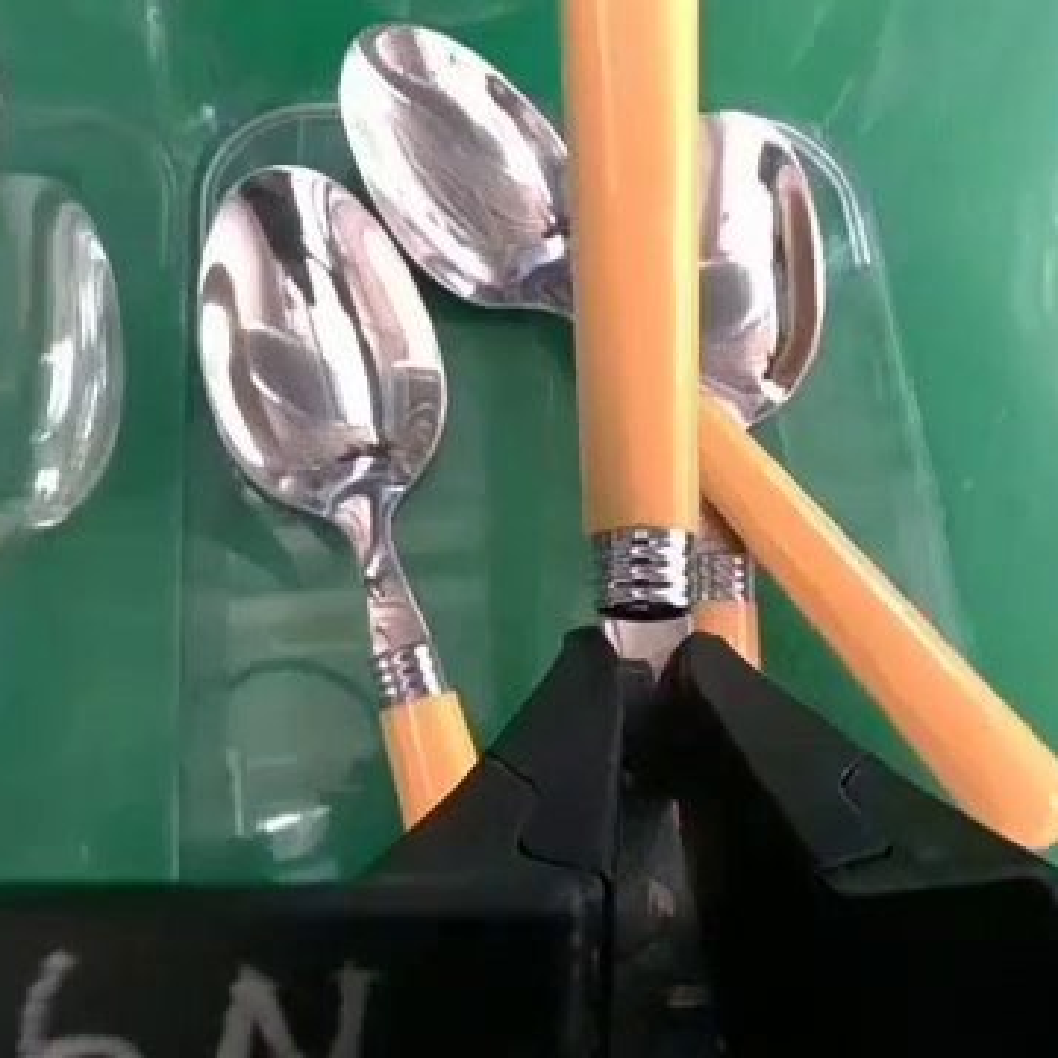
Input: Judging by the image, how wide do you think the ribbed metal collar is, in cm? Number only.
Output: 1.1
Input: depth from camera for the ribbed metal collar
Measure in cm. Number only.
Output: 10.3
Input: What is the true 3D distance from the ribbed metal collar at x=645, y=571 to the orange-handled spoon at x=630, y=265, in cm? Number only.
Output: 3.4
